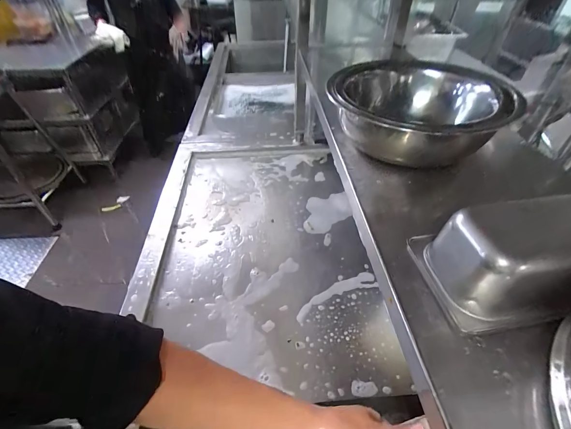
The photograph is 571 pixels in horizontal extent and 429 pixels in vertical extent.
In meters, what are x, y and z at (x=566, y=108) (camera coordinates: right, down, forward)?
(0.676, -0.254, 0.699)

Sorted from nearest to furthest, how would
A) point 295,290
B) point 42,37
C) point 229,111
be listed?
1. point 295,290
2. point 229,111
3. point 42,37

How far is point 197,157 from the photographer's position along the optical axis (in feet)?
3.333

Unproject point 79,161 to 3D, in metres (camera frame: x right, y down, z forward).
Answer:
(-1.485, -0.381, 2.093)

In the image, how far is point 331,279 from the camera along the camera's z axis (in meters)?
0.653

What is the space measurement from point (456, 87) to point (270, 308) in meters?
0.503

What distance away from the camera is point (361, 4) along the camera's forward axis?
224.2 cm

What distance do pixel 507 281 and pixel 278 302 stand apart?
44.8 cm

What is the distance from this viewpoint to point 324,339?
55.8cm

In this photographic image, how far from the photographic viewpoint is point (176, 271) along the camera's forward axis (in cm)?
66.7

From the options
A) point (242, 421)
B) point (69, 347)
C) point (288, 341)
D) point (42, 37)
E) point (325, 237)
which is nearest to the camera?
point (69, 347)

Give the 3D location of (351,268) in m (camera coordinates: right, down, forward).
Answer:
(0.154, 0.125, 0.675)

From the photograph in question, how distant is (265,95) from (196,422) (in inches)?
63.62

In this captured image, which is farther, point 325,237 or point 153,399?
point 325,237

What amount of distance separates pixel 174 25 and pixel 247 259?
1.768 meters

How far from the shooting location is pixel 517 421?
27.3 centimetres

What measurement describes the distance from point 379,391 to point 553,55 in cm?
80.3

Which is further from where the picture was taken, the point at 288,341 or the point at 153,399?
the point at 288,341

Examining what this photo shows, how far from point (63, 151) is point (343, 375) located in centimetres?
239.1

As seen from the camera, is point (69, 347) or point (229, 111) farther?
point (229, 111)

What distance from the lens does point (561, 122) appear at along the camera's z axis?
2.356 feet

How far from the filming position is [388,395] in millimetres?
488

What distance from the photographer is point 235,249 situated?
0.718 meters
